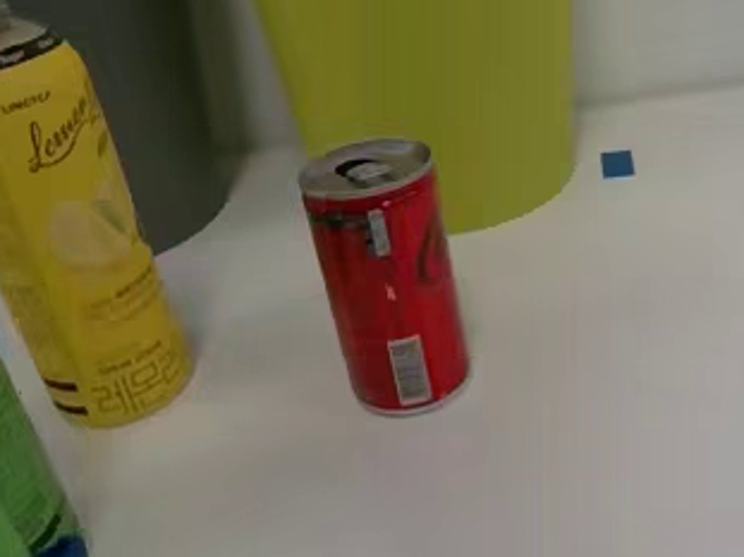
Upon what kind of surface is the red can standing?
The red can is standing on a flat white surface.
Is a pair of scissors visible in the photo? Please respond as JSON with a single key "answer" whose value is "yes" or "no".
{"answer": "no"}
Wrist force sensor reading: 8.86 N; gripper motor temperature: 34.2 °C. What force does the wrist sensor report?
The wrist force sensor reports 8.86 N.
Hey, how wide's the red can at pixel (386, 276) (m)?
approximately 0.050 m
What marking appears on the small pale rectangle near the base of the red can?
A barcode
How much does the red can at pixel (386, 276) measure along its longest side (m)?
approximately 0.113 m
